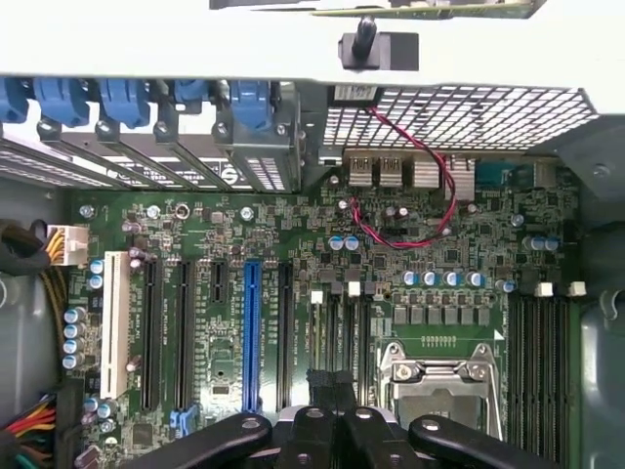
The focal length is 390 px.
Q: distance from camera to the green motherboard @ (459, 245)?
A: 24.4 cm.
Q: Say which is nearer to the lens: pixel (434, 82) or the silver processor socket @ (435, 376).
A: Pixel (434, 82).
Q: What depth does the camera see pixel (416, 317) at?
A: 23.6 cm.
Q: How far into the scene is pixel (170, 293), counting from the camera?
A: 24.0 cm.
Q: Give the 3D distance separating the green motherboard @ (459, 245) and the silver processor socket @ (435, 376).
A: 8.3 cm.
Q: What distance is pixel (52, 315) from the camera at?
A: 23.4 cm.
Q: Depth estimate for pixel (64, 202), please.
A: 23.9 cm.
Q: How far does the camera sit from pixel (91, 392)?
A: 23.4 cm.
